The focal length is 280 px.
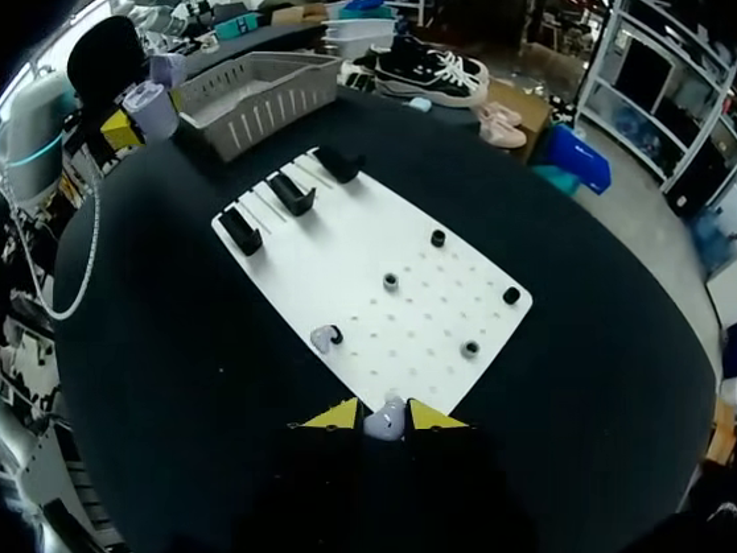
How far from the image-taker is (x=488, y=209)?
26.9cm

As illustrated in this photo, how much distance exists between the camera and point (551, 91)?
2061 mm

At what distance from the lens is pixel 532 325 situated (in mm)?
206

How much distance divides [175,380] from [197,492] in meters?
0.106

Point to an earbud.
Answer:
(386, 425)

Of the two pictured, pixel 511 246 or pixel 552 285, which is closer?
pixel 552 285

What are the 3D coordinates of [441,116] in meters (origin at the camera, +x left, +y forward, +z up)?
(-0.171, 0.582, 0.393)

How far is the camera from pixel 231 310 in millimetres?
230

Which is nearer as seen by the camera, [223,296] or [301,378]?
[301,378]

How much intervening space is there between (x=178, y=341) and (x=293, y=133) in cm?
31.1

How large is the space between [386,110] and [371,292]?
0.317 m

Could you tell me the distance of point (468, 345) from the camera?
18.9 cm

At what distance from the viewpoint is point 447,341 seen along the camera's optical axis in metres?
0.199

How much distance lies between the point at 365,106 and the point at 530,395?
447 millimetres

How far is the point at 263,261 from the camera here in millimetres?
244

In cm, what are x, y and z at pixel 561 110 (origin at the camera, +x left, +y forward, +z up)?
(-101.3, 103.2, 93.0)

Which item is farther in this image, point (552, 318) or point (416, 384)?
point (552, 318)

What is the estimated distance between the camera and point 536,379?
0.184m
